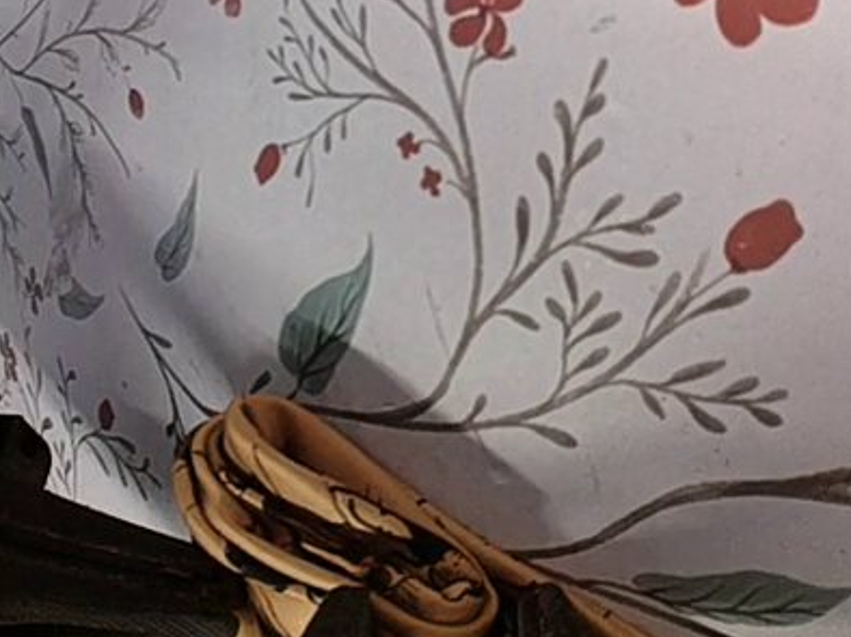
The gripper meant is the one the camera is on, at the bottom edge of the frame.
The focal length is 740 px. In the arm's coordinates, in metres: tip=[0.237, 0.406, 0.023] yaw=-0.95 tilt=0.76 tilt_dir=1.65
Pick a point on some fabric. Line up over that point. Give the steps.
Fabric: at (286, 502)
Where the gripper would land: (445, 614)
Error right in the image ≈ -0.026 m
Error up in the image ≈ 0.012 m
Image right, in the arm's axes = (cos(yaw), sin(yaw)) = (cos(-0.95), sin(-0.95)) = (0.582, -0.813)
Image up, in the arm's axes = (-sin(yaw), cos(yaw)) = (0.813, 0.582)
Move = error right × image right + error up × image up = -0.026 × (0.582, -0.813) + 0.012 × (0.813, 0.582) = (-0.005, 0.028) m
New position = tip + move = (0.237, 0.406) + (-0.005, 0.028) = (0.232, 0.434) m
Length of the move = √((-0.005)² + 0.028²) = 0.028 m
Lined up already (within 0.02 m)? 0.028 ≥ 0.02, so no
